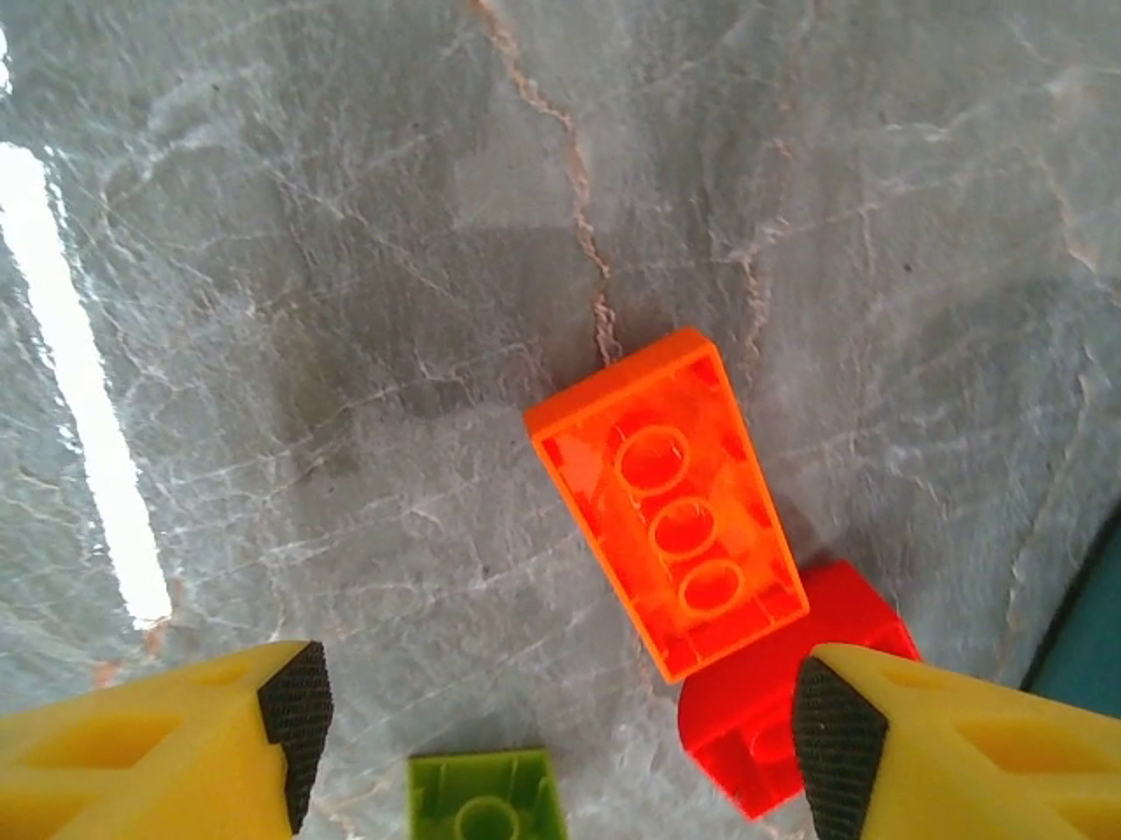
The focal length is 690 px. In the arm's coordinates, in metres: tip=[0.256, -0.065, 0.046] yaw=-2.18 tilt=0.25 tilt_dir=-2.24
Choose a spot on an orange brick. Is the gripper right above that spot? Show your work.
Orange brick: pixel (675, 508)
Going straight down, the gripper lands at: (510, 519)
Offset right in the picture: about 0.026 m
Offset up in the picture: about 0.006 m
Picture right, in the arm's axes = (cos(yaw), sin(yaw)) = (cos(-2.18), sin(-2.18)) = (-0.572, -0.820)
Picture up, in the arm's axes = (-sin(yaw), cos(yaw)) = (0.820, -0.572)
Move = offset right * picture right + offset up * picture up = 0.026 * (-0.572, -0.820) + 0.006 * (0.820, -0.572) = (-0.010, -0.025) m
New position = tip + move = (0.256, -0.065) + (-0.010, -0.025) = (0.246, -0.090) m
Length of the move = sqrt((-0.010)^2 + (-0.025)^2) = 0.027 m
Lined up (within 0.02 m)? 0.027 >= 0.02, so no
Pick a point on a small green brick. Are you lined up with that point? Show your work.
Small green brick: pixel (487, 797)
Going straight down, the gripper lands at: (510, 519)
Offset right in the picture: about -0.010 m
Offset up in the picture: about -0.068 m
Picture right, in the arm's axes = (cos(yaw), sin(yaw)) = (cos(-2.18), sin(-2.18)) = (-0.572, -0.820)
Picture up, in the arm's axes = (-sin(yaw), cos(yaw)) = (0.820, -0.572)
Move = offset right * picture right + offset up * picture up = -0.010 * (-0.572, -0.820) + (-0.068) * (0.820, -0.572) = (-0.050, 0.047) m
New position = tip + move = (0.256, -0.065) + (-0.050, 0.047) = (0.206, -0.018) m
Length of the move = sqrt((-0.050)^2 + 0.047^2) = 0.069 m
Lined up (within 0.02 m)? 0.069 >= 0.02, so no
